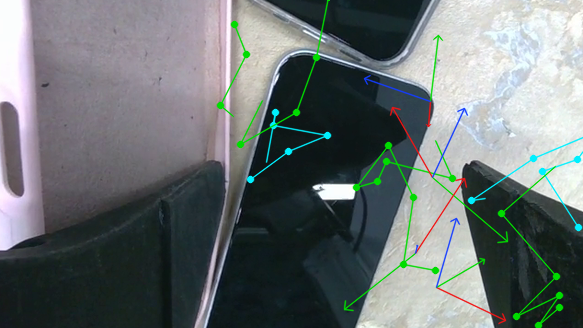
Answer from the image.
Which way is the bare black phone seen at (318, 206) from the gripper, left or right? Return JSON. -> {"result": "left"}
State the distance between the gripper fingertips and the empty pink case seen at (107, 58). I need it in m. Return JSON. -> {"result_m": 0.084}
